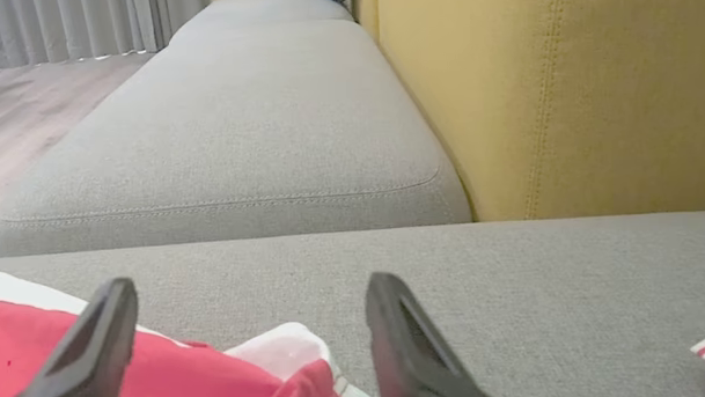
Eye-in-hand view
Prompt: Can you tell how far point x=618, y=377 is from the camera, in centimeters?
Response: About 27.6 cm.

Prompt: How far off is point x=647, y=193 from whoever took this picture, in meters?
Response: Close to 0.552 m.

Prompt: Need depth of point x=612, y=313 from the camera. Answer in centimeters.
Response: Approximately 32.5 cm.

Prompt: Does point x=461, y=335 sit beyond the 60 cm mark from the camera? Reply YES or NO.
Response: NO

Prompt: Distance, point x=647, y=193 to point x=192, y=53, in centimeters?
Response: My estimate is 95.5 cm.

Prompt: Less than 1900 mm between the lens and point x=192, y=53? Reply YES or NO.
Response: YES

